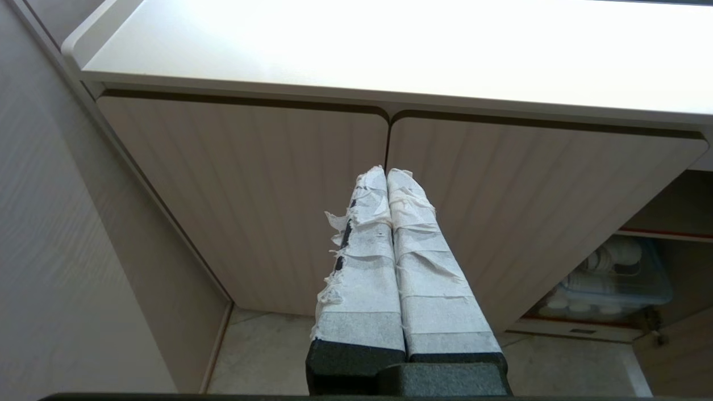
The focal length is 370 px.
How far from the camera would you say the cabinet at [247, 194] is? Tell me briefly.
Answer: Roughly 663 millimeters.
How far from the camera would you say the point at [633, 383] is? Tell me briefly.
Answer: Roughly 1126 millimeters.
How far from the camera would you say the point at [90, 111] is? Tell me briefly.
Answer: Roughly 558 millimeters.
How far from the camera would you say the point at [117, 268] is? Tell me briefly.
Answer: Roughly 669 millimeters.
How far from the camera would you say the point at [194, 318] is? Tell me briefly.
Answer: Roughly 988 millimeters.
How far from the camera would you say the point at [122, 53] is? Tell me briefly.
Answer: Roughly 491 millimeters.
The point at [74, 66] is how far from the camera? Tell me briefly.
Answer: 471 millimeters.
